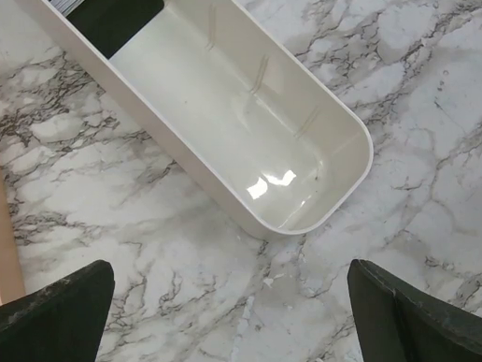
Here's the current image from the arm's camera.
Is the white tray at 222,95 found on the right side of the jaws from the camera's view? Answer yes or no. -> no
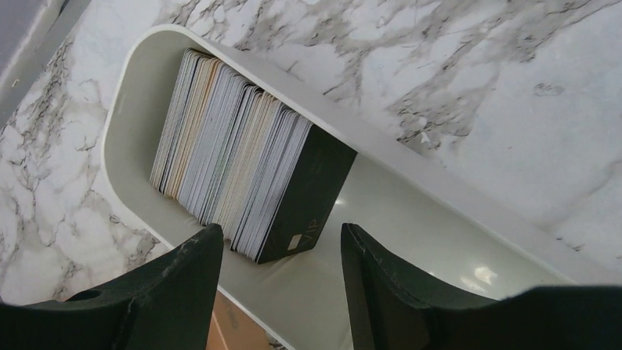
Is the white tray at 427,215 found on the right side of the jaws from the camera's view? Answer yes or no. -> yes
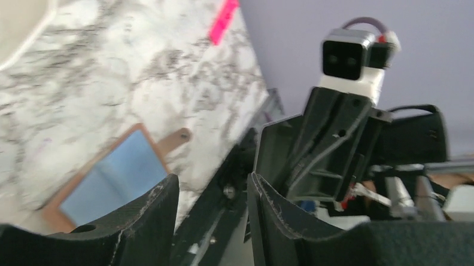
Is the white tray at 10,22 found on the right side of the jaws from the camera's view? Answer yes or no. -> no
